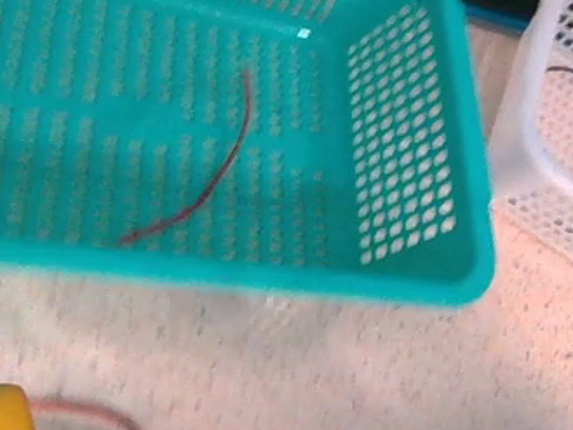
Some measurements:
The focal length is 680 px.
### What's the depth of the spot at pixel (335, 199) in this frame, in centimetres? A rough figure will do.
Looks like 45 centimetres.

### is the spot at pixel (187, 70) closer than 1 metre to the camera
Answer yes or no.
Yes

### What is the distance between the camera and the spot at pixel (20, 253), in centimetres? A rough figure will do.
Its depth is about 26 centimetres.

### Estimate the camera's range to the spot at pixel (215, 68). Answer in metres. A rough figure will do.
It's roughly 0.45 metres from the lens.

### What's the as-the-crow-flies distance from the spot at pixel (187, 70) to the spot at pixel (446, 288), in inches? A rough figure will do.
About 9 inches apart.

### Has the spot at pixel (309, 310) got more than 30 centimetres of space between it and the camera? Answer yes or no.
Yes

